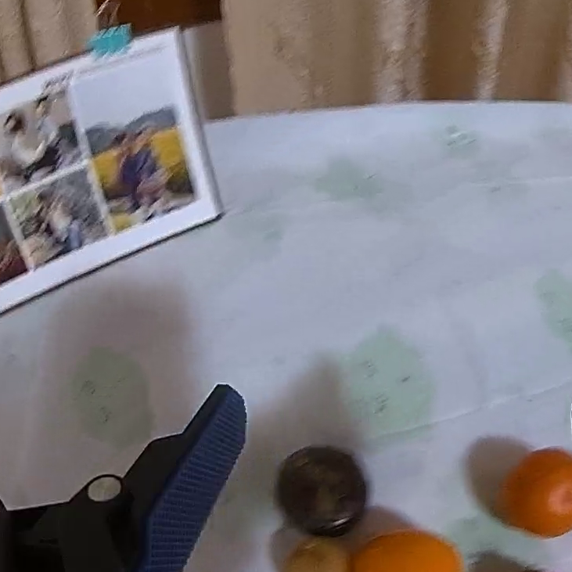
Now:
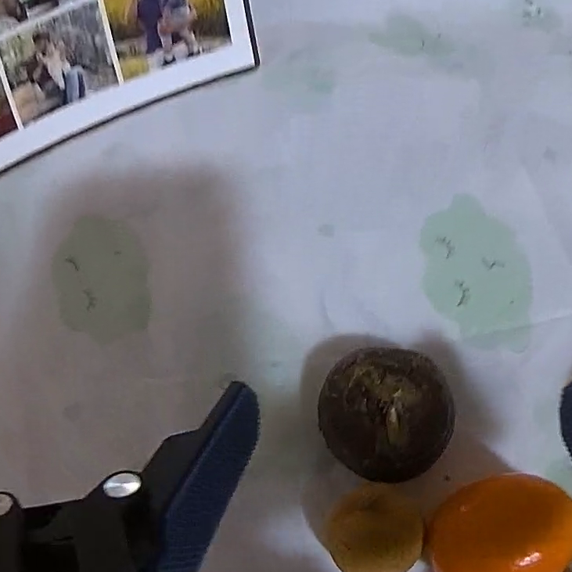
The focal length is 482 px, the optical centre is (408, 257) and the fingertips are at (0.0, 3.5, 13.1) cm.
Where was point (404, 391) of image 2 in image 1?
[334, 473]
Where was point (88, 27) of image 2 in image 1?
[82, 189]
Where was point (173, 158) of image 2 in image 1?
[157, 298]
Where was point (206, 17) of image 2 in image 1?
[175, 179]
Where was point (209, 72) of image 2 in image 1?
[181, 224]
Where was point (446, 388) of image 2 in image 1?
[366, 472]
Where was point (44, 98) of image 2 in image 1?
[49, 246]
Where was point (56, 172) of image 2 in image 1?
[65, 308]
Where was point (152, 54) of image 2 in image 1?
[135, 211]
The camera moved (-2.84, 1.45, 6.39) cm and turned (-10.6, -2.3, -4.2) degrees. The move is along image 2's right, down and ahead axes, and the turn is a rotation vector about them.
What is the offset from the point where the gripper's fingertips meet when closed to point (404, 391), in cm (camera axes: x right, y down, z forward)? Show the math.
In image 1: (334, 473)
Lens distortion: too large to triangulate
Estimated depth ≈ 13.1 cm
Right of the camera = (x - centre x) × depth / focal length = (404 - 408) × 13.1 / 482 = -0.1 cm
Down from the camera = (y - centre y) × depth / focal length = (391 - 257) × 13.1 / 482 = 3.6 cm
Offset = (right, down, depth) - fingertips = (-0.1, 3.6, 13.1) - (0.0, 3.5, 13.1) = (-0.1, 0.1, 0.0) cm
Would closing now pinch that exact spot? yes
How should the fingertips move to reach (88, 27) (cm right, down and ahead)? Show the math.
In image 1: (82, 189)
Lens distortion: too large to triangulate
Estimated depth ≈ 19.4 cm
Right of the camera ≈ -17.2 cm
Down from the camera ≈ -12.3 cm
Offset = (right, down, depth) - fingertips = (-17.2, -12.3, 19.4) - (0.0, 3.5, 13.1) = (-17.2, -15.8, 6.3) cm
Would closing now pinch that exact spot? no
